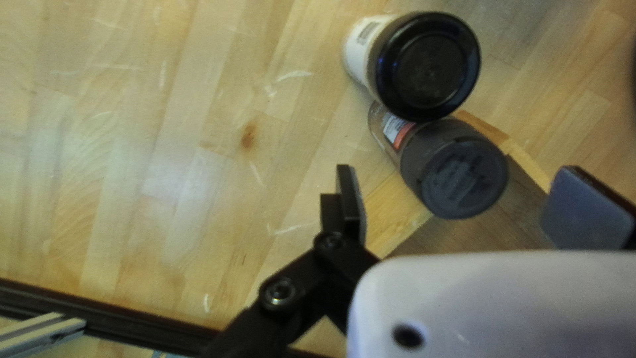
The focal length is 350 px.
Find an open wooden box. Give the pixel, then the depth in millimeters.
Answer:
(394, 218), 249 millimeters

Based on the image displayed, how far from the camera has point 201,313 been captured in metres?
0.328

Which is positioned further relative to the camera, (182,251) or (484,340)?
(182,251)

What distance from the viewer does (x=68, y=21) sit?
22.1cm

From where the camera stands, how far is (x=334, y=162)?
274mm

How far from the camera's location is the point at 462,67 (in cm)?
14.4

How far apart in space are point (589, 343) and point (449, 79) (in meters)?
0.108

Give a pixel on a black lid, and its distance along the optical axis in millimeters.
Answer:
[428, 66], 143 millimeters

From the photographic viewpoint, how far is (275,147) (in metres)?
0.265

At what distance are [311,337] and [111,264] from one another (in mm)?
200

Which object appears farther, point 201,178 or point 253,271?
point 253,271

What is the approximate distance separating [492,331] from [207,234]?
0.841ft

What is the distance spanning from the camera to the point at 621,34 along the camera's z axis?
249 millimetres

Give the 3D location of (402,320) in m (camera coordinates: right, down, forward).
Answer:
(0.020, 0.032, 0.075)

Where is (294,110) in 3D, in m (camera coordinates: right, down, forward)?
(-0.012, -0.046, 0.255)

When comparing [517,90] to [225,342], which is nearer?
[225,342]

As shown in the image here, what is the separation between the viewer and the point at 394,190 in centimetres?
27.9

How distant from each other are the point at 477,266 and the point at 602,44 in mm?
262

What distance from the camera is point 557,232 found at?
0.148 m

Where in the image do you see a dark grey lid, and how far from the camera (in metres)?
(455, 168), 0.156 metres
